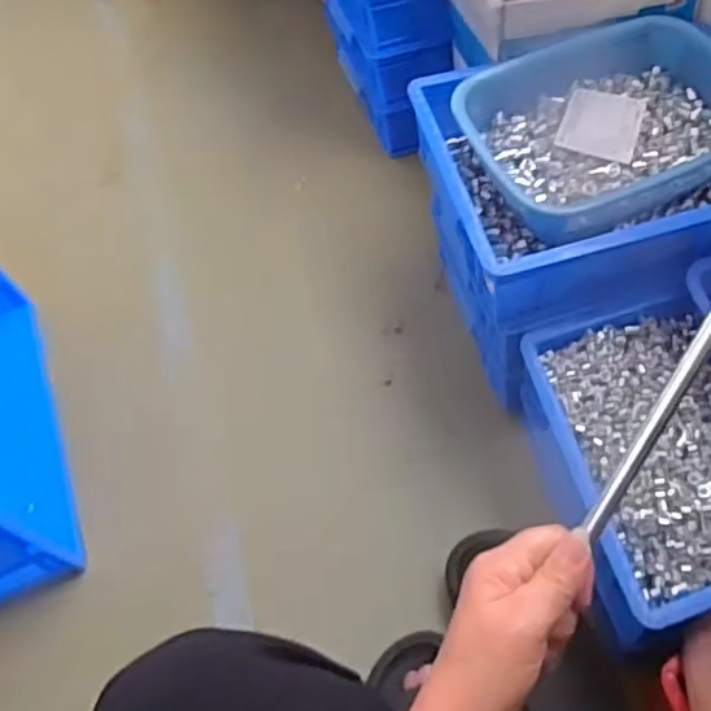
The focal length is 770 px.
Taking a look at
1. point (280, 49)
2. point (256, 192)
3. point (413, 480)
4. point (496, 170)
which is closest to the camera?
point (496, 170)

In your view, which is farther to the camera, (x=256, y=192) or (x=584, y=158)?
(x=256, y=192)

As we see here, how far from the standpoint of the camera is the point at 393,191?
1223 mm

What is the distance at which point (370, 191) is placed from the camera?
4.026ft

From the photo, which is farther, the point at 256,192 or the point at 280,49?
the point at 280,49

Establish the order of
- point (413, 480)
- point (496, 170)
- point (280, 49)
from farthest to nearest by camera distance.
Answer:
point (280, 49), point (413, 480), point (496, 170)

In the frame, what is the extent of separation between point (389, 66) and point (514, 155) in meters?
0.334

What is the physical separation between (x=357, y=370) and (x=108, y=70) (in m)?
0.756

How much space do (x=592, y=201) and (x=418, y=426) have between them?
404 millimetres

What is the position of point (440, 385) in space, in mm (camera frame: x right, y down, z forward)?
(123, 36, 1082)

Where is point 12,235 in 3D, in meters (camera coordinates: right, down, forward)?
(-0.479, -0.189, 1.238)

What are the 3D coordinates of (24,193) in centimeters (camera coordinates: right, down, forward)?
(-48.7, -26.0, 128.6)

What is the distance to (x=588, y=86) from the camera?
880mm

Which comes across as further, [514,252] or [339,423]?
[339,423]

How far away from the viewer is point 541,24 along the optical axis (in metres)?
0.866

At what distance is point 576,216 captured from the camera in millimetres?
784

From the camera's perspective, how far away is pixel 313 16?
5.010 feet

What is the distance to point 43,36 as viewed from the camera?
4.933ft

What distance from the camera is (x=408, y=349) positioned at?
109.5cm

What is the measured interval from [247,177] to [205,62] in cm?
32.0

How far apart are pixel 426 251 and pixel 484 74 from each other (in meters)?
0.337

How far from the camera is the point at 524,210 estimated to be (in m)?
0.794

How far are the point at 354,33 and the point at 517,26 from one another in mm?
345
